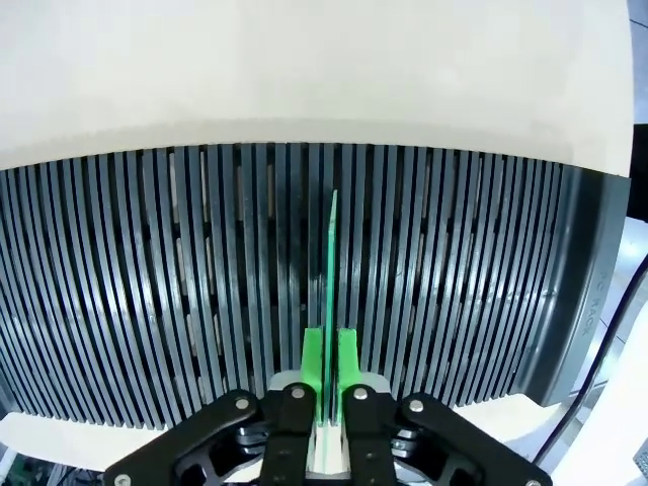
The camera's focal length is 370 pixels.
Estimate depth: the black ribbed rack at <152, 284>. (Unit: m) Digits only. 0.178
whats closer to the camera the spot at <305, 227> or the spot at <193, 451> spot at <193, 451>
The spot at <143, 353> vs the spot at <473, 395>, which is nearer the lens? spot at <143, 353>
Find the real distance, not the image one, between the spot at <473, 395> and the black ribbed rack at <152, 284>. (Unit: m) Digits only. 0.226
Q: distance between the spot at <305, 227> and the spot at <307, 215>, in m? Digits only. 0.006
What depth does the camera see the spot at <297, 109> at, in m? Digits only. 0.179
